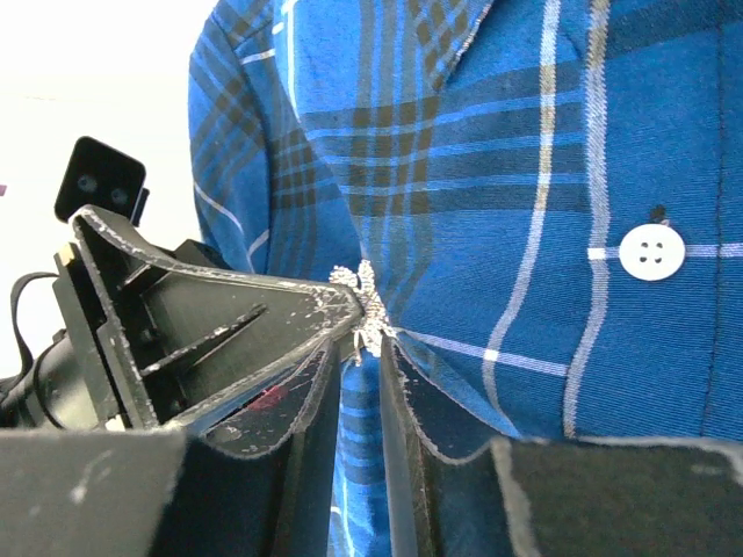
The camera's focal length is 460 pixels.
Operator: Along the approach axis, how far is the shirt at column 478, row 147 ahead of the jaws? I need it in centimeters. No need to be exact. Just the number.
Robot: 4
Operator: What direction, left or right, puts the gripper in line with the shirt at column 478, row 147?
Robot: right
